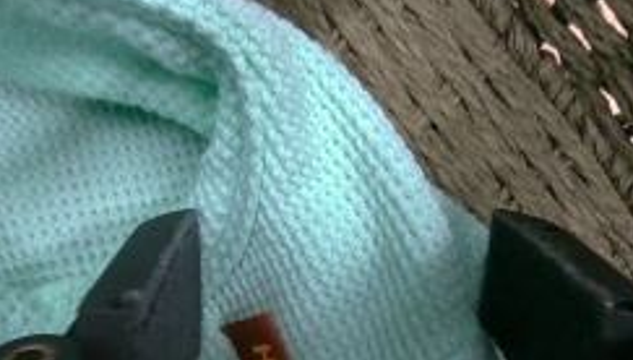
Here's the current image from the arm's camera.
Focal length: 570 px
The point at (425,212) appears at a camera distance of nine centimetres.
The 3D distance between the point at (222,350) and the point at (425,212) comes to four centimetres.
Straight-line distance, the point at (616,3) to the point at (175,19): eight centimetres.
Given the point at (175,19) and the point at (616,3), the farther one from the lens is the point at (616,3).
The point at (191,30) appears at a camera distance of eight centimetres.
A string stretched from the point at (191,30) to the point at (108,215) would measure three centimetres.
The point at (108,215) is at a depth of nine centimetres.
The z-distance from the camera to the point at (11,191) is nine centimetres.
